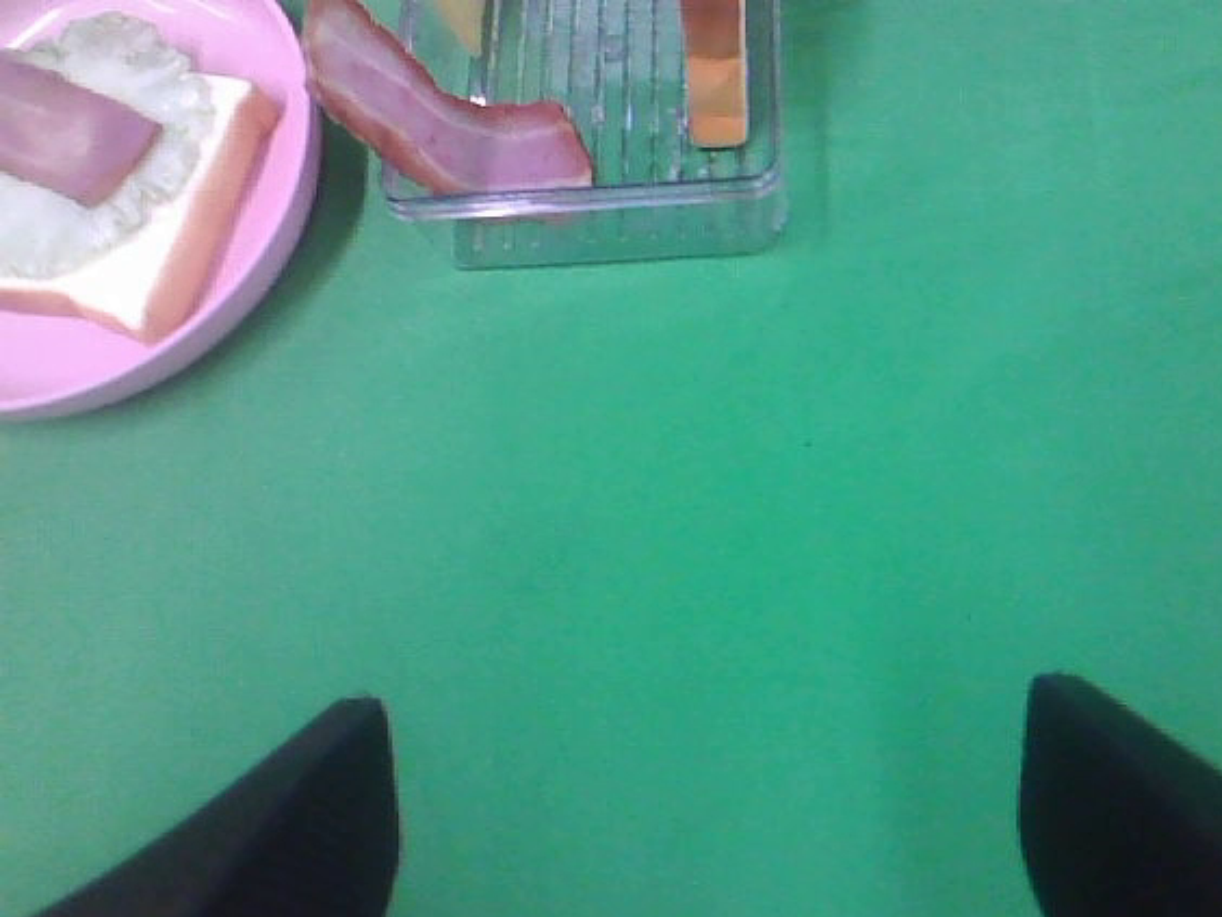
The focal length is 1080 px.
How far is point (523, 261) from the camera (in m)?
0.39
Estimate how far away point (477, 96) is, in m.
0.42
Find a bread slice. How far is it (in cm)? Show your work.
Location: (141, 287)
Edges: (76, 315), (278, 115)
Size in the image = sqrt((278 - 76)**2 + (315 - 115)**2) = 284 px
Physical size ~ 10.7 cm
Distance = focal length * physical size / size in the image = 1080 * 10.7 / 284 = 40.7 cm
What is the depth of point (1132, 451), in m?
0.34
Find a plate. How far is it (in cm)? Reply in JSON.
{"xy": [66, 367], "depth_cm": 40.0}
